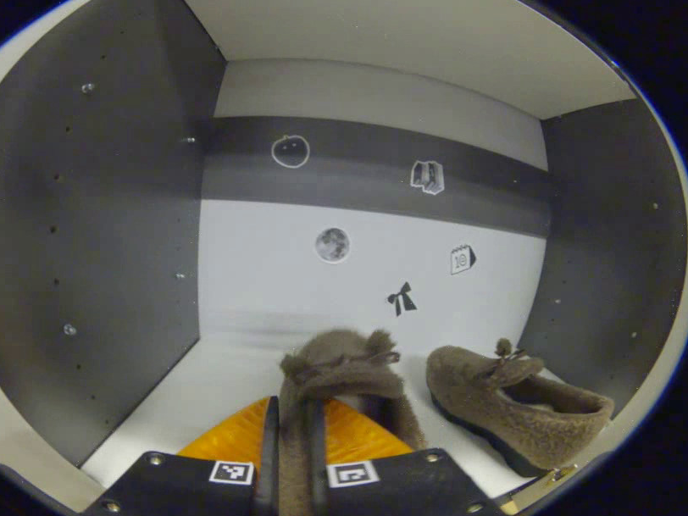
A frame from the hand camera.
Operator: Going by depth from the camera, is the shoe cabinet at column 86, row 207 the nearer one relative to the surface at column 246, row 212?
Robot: yes
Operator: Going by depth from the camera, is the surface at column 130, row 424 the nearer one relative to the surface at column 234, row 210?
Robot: yes
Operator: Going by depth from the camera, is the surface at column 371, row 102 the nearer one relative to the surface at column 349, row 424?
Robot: no
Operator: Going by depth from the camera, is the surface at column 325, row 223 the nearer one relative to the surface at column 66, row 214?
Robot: no
